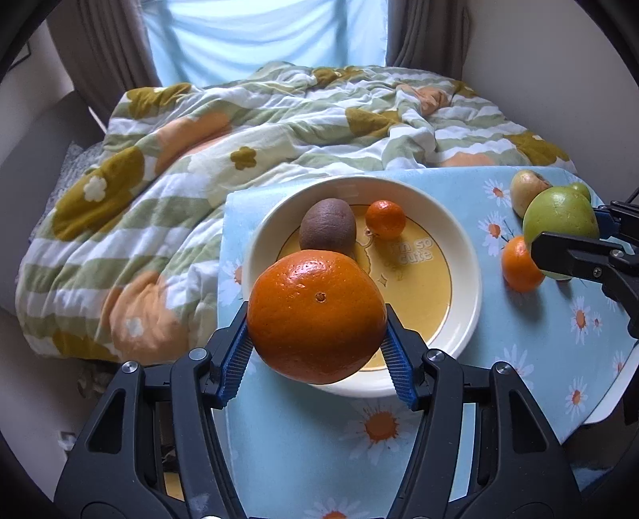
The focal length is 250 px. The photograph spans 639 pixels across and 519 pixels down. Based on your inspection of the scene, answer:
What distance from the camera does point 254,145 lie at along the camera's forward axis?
57.4 cm

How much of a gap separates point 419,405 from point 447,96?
42.78 inches

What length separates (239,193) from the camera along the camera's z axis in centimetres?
29.3

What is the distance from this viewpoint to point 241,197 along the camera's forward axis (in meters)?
0.285

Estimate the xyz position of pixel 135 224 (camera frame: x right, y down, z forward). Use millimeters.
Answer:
(-432, -47, 465)

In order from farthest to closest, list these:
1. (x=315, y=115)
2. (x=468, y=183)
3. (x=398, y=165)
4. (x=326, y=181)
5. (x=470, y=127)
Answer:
1. (x=470, y=127)
2. (x=315, y=115)
3. (x=398, y=165)
4. (x=468, y=183)
5. (x=326, y=181)

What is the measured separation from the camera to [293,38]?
3.218 feet

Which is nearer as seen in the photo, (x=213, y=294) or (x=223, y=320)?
(x=223, y=320)

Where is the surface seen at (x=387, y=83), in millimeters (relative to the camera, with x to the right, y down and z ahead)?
(279, -645, 802)

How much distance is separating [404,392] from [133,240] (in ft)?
1.981

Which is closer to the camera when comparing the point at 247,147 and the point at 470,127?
the point at 247,147

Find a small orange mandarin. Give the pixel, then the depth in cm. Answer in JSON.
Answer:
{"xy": [384, 219], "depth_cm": 20.9}

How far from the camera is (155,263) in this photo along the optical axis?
46.2 cm

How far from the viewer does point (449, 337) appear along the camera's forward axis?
163 millimetres

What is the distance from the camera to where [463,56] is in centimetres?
91.0

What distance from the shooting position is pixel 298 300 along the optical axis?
0.083 meters

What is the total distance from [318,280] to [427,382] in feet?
0.175

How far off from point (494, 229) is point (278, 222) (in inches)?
9.79

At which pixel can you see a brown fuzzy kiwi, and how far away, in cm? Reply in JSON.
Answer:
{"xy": [327, 227], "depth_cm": 20.1}
